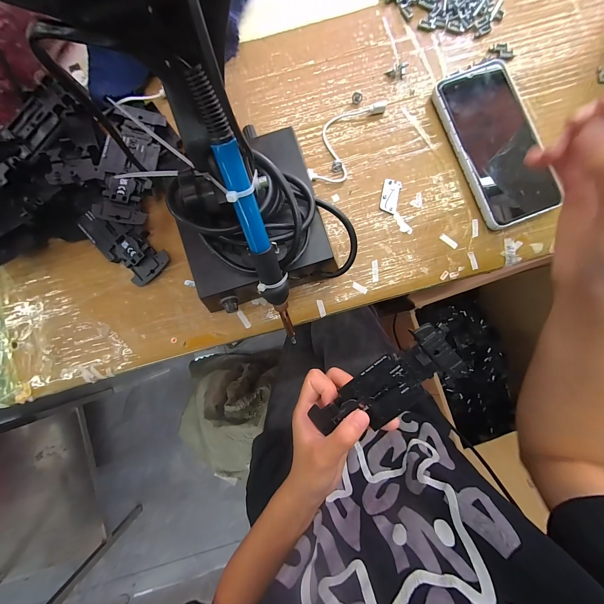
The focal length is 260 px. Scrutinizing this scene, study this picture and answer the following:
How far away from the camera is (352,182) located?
0.275 m

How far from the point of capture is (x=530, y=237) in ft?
0.879

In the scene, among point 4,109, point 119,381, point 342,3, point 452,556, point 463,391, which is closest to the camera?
point 452,556

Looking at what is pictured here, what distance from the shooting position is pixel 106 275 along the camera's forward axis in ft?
0.903

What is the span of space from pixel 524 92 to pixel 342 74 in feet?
0.651

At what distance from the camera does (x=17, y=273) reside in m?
0.274

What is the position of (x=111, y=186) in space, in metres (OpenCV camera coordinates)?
(-0.182, -0.110, 0.246)

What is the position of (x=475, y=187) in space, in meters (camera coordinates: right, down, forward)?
(0.179, -0.118, 0.266)

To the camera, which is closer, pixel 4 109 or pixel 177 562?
pixel 4 109

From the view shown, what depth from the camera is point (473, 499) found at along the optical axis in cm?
24.0

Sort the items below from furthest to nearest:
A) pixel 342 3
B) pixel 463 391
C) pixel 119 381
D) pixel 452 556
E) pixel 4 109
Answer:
pixel 119 381, pixel 463 391, pixel 342 3, pixel 4 109, pixel 452 556

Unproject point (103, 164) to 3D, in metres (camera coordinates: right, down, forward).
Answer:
(-0.192, -0.133, 0.250)

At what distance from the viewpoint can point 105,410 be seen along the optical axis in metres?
1.014

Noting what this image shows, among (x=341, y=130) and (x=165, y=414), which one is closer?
(x=341, y=130)

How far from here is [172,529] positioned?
1008mm

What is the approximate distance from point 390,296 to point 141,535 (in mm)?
1367

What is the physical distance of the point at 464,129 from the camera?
26.4cm

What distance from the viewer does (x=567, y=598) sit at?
16.1 centimetres

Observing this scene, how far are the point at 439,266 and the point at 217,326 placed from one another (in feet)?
0.796

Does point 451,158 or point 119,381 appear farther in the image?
point 119,381

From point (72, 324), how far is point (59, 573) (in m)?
1.385

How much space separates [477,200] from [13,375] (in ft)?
1.704

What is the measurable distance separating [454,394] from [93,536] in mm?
1319
